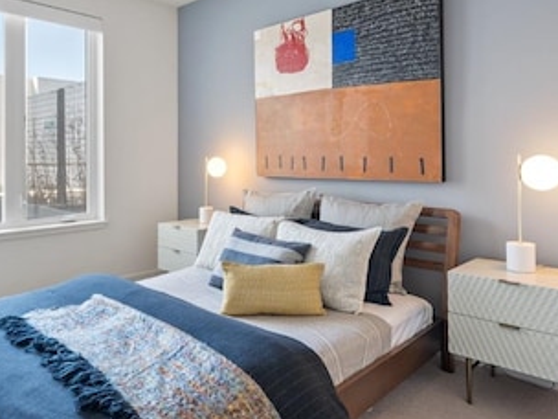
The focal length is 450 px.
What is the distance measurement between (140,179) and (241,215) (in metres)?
1.61

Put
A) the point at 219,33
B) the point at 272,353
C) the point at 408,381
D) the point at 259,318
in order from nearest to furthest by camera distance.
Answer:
the point at 272,353 < the point at 259,318 < the point at 408,381 < the point at 219,33

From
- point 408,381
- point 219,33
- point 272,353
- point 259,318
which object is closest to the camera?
point 272,353

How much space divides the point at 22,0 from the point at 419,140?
122 inches

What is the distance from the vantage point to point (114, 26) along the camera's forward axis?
12.5 ft

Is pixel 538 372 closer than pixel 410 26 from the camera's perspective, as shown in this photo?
Yes

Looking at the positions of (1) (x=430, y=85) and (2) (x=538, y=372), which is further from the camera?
(1) (x=430, y=85)

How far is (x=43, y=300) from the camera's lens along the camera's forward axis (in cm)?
212

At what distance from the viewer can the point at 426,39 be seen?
273cm

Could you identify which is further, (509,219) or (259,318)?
(509,219)

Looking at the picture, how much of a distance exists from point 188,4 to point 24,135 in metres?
1.99

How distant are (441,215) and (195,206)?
2.36 metres

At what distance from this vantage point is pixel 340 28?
308cm

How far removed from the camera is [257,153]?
368cm

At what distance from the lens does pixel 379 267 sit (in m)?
2.50

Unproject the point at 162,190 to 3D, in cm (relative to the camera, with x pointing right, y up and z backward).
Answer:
(-119, 21, -437)

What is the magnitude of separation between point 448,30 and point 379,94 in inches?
21.0

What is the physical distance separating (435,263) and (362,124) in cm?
98

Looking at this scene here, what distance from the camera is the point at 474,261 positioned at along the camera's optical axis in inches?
103

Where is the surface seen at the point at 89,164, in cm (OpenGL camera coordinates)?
(-173, 42, -386)

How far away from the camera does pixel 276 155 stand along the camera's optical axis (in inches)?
140

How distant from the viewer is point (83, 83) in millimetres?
3748

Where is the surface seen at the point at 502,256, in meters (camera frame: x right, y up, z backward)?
(1.20, -0.24, -2.69)
